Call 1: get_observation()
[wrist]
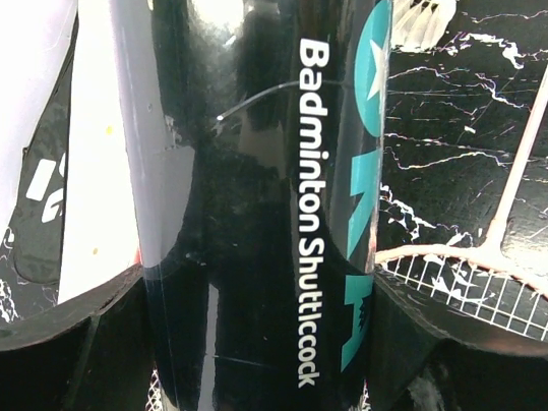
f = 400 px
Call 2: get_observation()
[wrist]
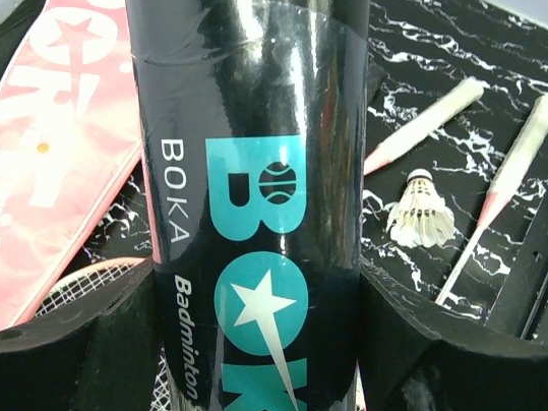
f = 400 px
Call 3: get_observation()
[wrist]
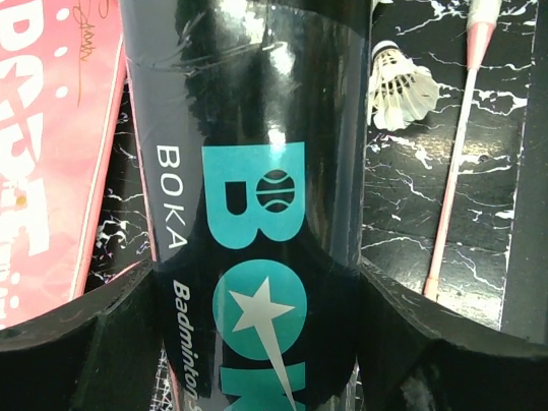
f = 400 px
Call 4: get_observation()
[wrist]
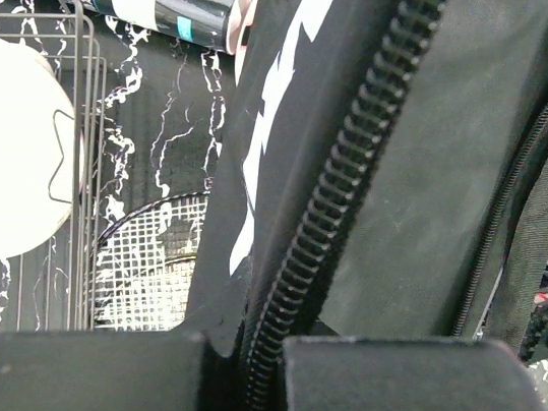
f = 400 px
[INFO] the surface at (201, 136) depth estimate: 42.8 centimeters
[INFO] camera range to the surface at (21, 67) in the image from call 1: 58.3 centimeters
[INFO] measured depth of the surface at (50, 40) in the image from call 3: 50.0 centimeters
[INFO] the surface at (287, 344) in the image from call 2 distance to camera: 10.2 centimeters
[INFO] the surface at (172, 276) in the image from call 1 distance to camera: 9.2 centimeters
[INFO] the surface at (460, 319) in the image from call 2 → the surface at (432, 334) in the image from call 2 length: 1.6 centimeters
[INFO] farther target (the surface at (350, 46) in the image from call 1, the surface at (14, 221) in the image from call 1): the surface at (14, 221) in the image from call 1
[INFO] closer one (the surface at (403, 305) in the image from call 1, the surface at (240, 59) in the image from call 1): the surface at (240, 59) in the image from call 1
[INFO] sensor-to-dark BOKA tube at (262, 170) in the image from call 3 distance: 9.0 centimeters
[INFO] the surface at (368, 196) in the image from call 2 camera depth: 44.7 centimeters
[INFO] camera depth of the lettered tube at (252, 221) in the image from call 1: 8.3 centimeters
